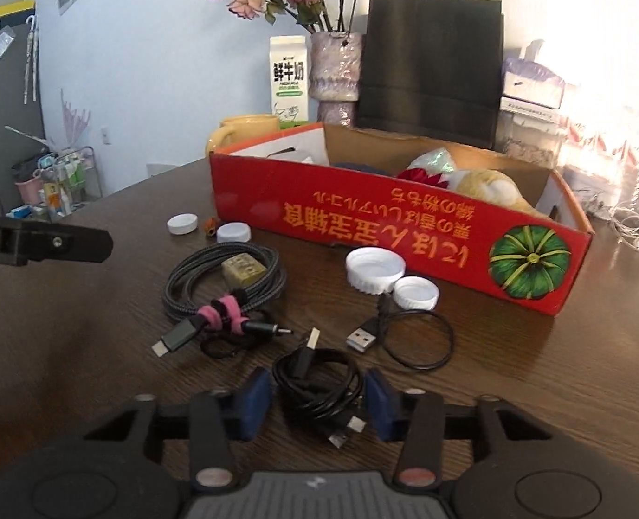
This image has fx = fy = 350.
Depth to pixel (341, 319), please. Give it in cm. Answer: 21.3cm.
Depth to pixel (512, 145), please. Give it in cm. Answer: 49.5cm.
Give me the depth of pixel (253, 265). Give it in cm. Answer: 24.4cm.
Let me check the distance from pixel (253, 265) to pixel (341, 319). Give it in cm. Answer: 7.5cm.
